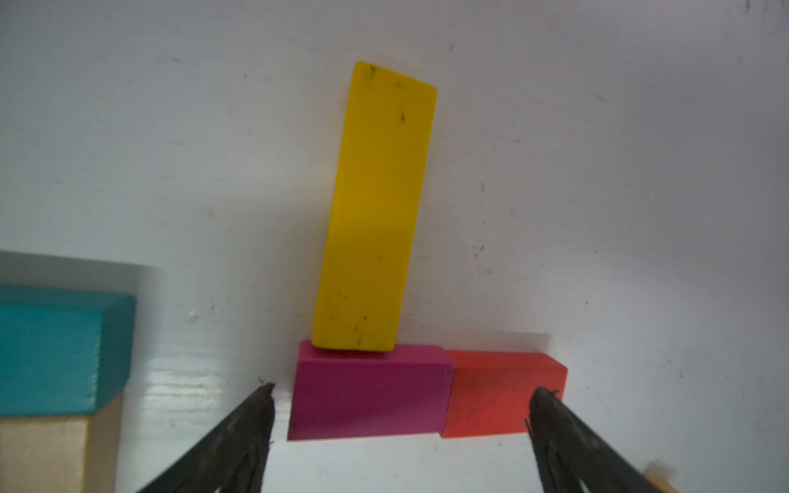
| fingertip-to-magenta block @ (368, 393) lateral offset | Left 1.5 cm |
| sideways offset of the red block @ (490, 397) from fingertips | Right 3.7 cm |
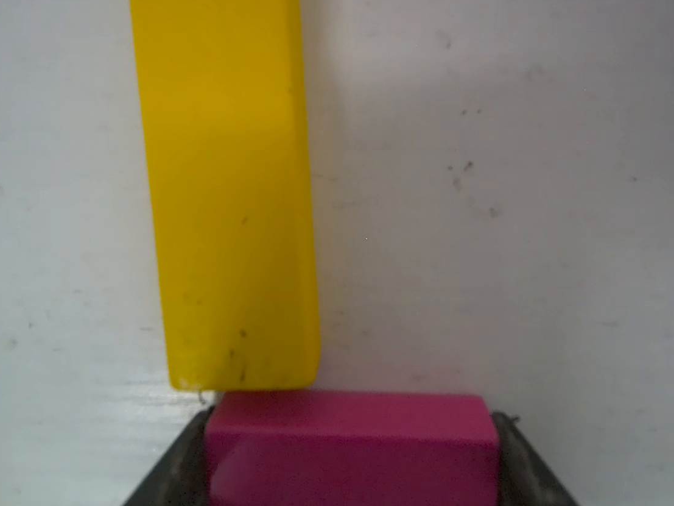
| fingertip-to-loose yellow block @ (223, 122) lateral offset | Left 2.7 cm |
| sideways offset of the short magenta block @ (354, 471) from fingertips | Left 0.3 cm |
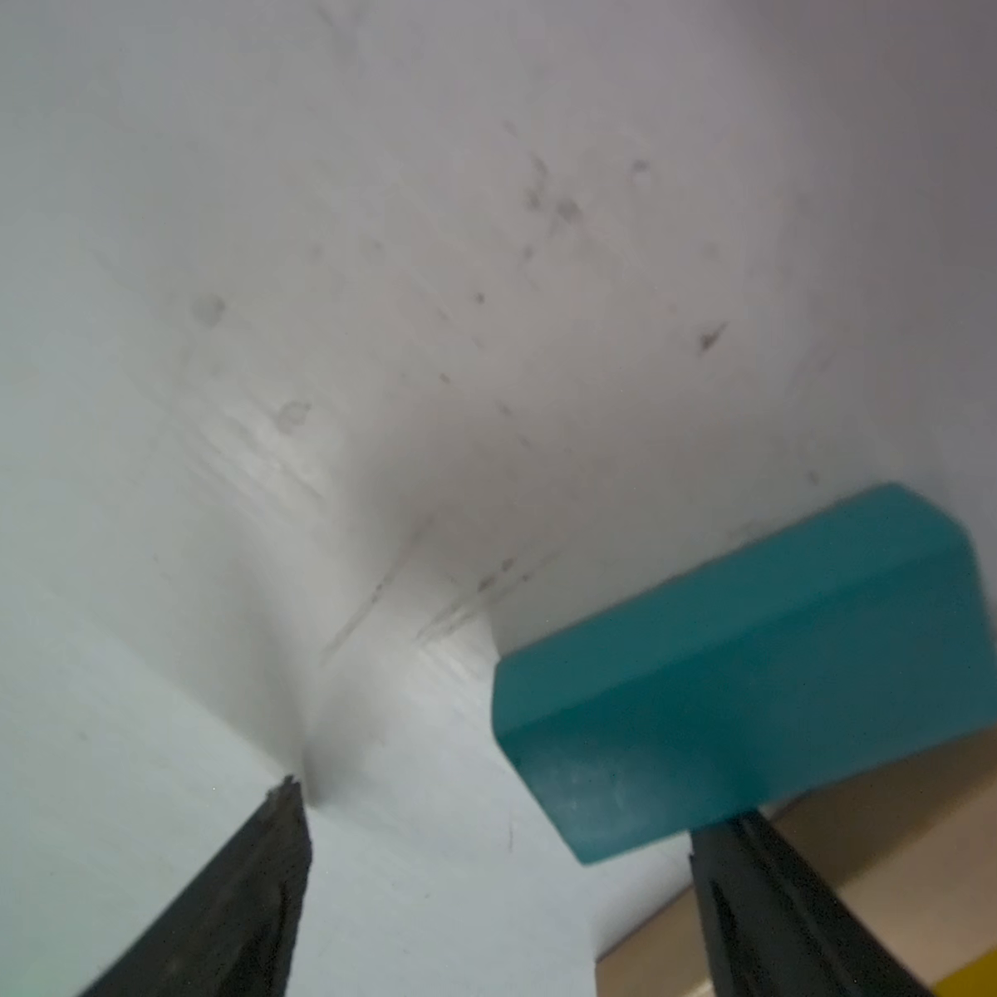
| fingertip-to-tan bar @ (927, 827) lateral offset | Right 5.4 cm |
